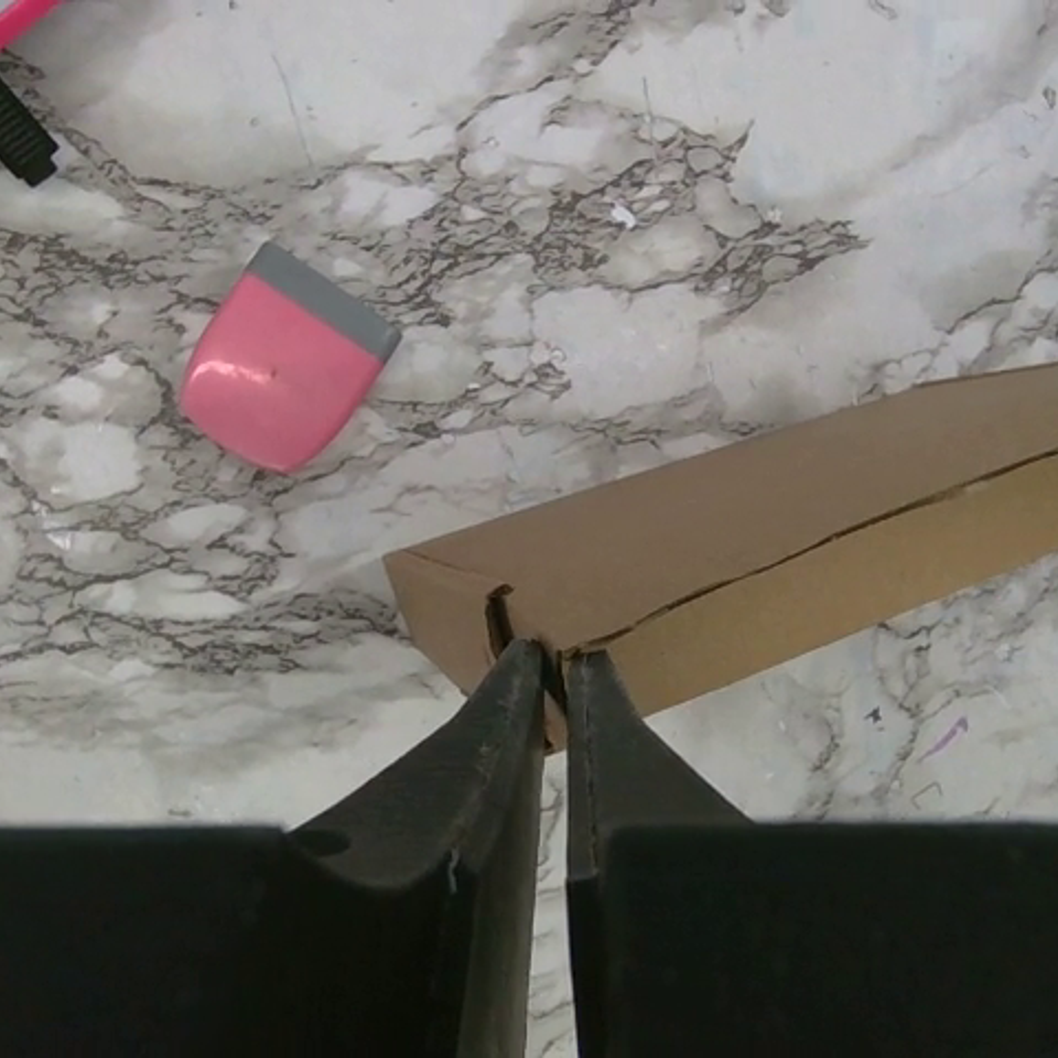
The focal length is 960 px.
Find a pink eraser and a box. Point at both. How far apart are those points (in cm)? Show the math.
Pink eraser: pixel (283, 382), depth: about 25.0 cm
Box: pixel (895, 508), depth: about 18.3 cm
Gap across the image: about 14.5 cm
Depth gap = 25.0 - 18.3 = 6.7 cm
Total distance = sqrt(gap across the image^2 + depth gap^2) = sqrt(14.5^2 + 6.7^2) = 16.0 cm
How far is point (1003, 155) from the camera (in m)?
0.35
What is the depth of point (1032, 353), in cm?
36.3
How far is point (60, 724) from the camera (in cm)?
25.5
